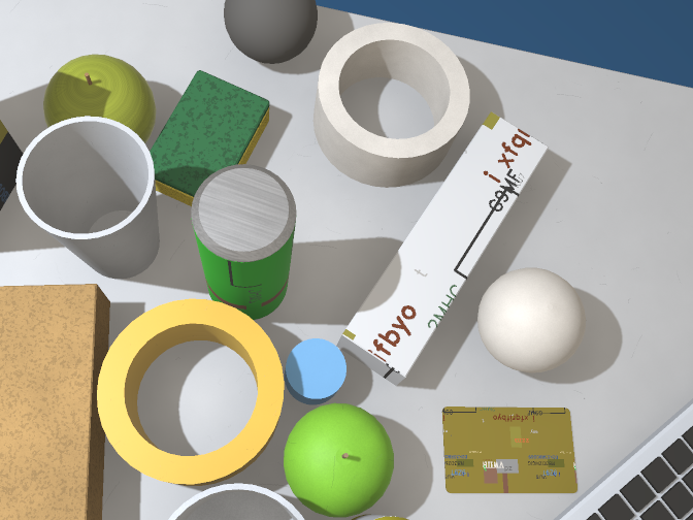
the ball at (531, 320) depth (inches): 18
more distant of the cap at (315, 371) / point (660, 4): point (660, 4)
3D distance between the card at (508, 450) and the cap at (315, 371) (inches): 5
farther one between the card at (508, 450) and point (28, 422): card at (508, 450)
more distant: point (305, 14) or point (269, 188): point (305, 14)
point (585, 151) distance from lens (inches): 22
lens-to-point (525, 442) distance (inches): 19
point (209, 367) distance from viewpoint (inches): 19
